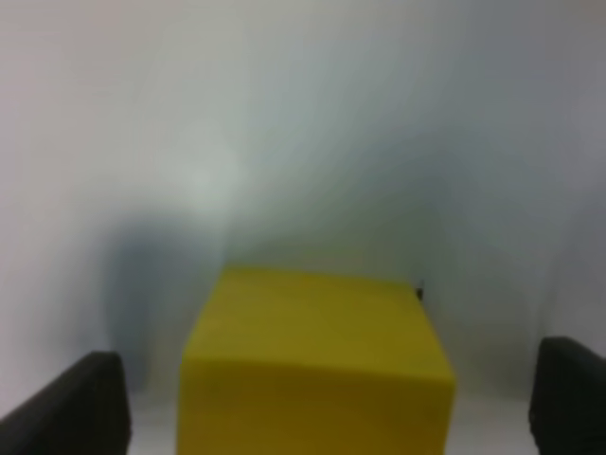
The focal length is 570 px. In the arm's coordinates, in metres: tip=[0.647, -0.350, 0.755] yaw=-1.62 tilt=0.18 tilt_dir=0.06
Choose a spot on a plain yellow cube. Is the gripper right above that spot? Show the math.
Plain yellow cube: at (311, 370)
Where the gripper would land: (323, 377)
Error right in the picture ≈ -0.003 m
Error up in the picture ≈ 0.016 m
Picture right, in the arm's axes = (cos(yaw), sin(yaw)) = (cos(-1.62), sin(-1.62)) = (-0.049, -0.999)
Picture up, in the arm's axes = (-sin(yaw), cos(yaw)) = (0.999, -0.049)
Move = error right * picture right + error up * picture up = -0.003 * (-0.049, -0.999) + 0.016 * (0.999, -0.049) = (0.016, 0.002) m
Goal = tip + move = (0.647, -0.350) + (0.016, 0.002) = (0.663, -0.348) m
Distance to move = sqrt(0.016^2 + 0.002^2) = 0.016 m
Lined up (within 0.02 m)? 0.016 < 0.02, so yes
